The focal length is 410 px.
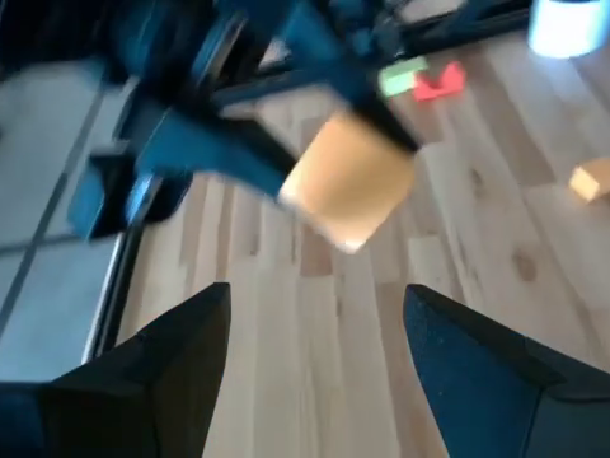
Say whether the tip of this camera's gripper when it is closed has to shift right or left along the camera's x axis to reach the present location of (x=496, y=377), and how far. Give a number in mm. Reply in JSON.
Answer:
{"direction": "right", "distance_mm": 27}

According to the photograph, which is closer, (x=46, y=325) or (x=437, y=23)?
(x=437, y=23)

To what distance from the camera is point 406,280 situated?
451 millimetres

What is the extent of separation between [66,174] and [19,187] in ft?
1.09

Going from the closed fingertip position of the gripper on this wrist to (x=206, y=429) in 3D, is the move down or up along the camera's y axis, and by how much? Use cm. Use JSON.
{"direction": "down", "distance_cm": 2.3}

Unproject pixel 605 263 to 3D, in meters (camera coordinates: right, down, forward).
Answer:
(0.292, 0.034, 0.409)

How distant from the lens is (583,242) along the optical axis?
0.43 m

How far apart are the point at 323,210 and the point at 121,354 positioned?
2.84 inches

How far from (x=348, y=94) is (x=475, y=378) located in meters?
0.09

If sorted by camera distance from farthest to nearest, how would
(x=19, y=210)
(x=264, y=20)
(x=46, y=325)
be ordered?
(x=19, y=210)
(x=46, y=325)
(x=264, y=20)

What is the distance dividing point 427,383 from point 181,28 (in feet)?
0.44

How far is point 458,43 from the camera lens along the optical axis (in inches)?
26.50

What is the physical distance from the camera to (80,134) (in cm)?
265.8

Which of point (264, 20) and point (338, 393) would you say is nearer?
point (264, 20)

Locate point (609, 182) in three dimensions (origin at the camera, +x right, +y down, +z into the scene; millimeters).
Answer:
(314, -48, 436)

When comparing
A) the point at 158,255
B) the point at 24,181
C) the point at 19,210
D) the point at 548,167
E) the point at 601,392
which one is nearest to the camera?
the point at 601,392

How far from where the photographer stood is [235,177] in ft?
0.48

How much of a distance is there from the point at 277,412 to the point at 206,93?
33.3 centimetres

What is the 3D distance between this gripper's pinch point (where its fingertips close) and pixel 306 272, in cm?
38.0

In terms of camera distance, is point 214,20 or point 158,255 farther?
point 158,255

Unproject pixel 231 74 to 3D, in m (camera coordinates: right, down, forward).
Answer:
(-0.032, -0.067, 0.178)

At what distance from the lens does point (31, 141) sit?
2770 mm

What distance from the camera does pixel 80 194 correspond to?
0.524 ft

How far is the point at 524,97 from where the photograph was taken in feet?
1.87

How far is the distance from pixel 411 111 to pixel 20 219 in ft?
7.90

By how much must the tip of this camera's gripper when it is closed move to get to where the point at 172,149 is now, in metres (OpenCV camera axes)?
(-0.053, -0.048, 0.035)

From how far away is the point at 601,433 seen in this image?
2.04 inches
